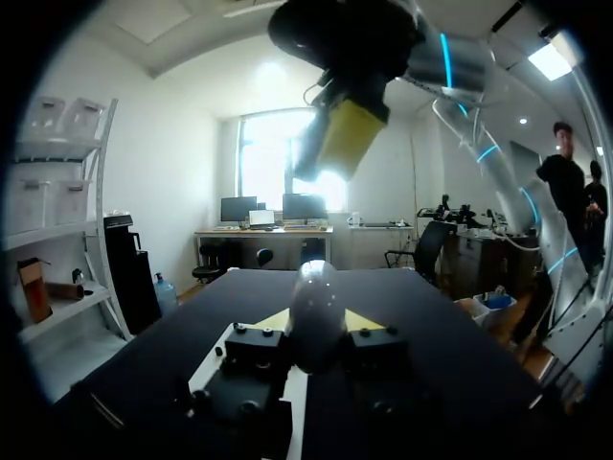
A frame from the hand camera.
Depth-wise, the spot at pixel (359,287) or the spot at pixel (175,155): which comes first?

the spot at pixel (359,287)

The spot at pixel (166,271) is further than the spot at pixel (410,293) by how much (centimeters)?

127 centimeters

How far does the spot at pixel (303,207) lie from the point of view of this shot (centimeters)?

254 centimeters

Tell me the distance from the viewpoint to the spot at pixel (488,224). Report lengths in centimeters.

201 centimeters

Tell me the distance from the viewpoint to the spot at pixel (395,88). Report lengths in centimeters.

203 centimeters

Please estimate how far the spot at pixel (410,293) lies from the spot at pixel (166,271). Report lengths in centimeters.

230 centimeters

